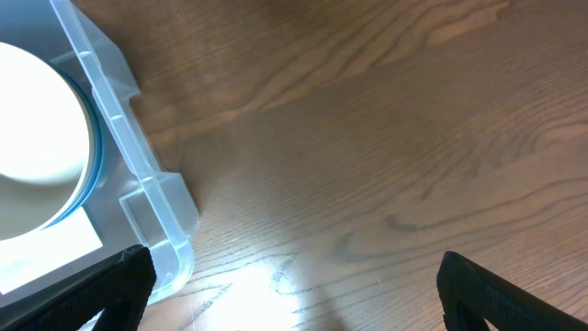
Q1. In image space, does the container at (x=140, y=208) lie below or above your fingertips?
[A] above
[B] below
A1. [A] above

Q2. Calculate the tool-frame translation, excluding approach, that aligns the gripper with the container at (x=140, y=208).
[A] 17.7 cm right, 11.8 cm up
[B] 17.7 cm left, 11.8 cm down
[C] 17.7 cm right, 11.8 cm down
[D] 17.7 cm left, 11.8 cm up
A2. [B] 17.7 cm left, 11.8 cm down

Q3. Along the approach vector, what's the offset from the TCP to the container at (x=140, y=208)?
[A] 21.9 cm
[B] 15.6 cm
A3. [A] 21.9 cm

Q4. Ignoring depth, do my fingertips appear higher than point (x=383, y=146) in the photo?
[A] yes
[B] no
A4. [B] no

